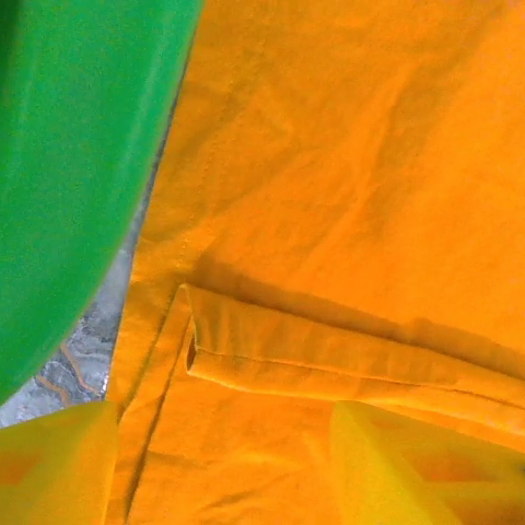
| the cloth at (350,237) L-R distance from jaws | 49 mm right |
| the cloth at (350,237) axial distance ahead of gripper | 84 mm |
